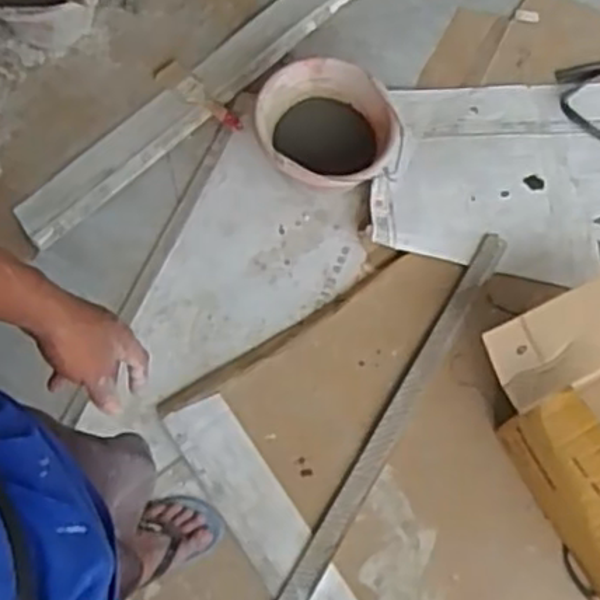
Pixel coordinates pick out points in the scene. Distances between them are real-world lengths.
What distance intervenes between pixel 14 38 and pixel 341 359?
92.2cm

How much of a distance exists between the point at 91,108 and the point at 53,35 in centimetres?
15.1

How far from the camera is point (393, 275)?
1.521 metres

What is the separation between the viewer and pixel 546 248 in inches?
60.60

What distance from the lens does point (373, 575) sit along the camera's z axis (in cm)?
136.4

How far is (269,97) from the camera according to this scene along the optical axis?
153.8 centimetres

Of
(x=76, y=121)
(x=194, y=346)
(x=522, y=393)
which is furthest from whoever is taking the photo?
(x=76, y=121)

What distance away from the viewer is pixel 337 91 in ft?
5.014

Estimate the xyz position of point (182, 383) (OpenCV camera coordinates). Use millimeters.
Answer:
(-197, 140, 1451)

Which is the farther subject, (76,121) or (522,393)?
(76,121)

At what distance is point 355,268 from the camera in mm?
1530

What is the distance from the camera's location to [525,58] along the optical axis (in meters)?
1.707

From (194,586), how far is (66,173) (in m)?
0.776

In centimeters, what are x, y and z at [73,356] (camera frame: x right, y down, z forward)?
(-17.3, 4.3, 65.7)

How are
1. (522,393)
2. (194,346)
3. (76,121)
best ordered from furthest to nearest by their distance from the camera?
1. (76,121)
2. (194,346)
3. (522,393)

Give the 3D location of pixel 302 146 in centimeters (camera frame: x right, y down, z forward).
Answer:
(0.4, -29.0, 159.4)

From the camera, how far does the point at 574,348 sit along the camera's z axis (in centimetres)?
134.6

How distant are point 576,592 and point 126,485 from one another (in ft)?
2.596

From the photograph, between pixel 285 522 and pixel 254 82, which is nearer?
pixel 285 522

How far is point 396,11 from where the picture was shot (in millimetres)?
1698

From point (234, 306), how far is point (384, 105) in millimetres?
446

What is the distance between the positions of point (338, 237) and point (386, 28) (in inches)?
18.28
